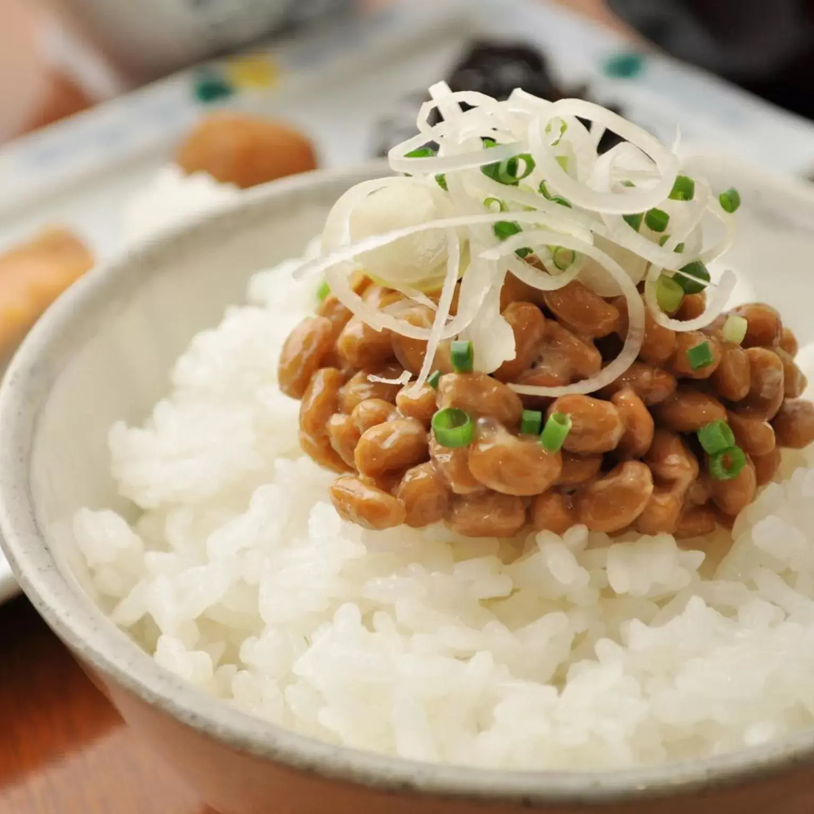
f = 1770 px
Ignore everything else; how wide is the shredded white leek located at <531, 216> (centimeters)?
roughly 5cm
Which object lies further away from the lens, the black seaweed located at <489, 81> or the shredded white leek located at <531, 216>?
the black seaweed
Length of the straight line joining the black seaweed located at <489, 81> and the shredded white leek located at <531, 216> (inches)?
roughly 5in
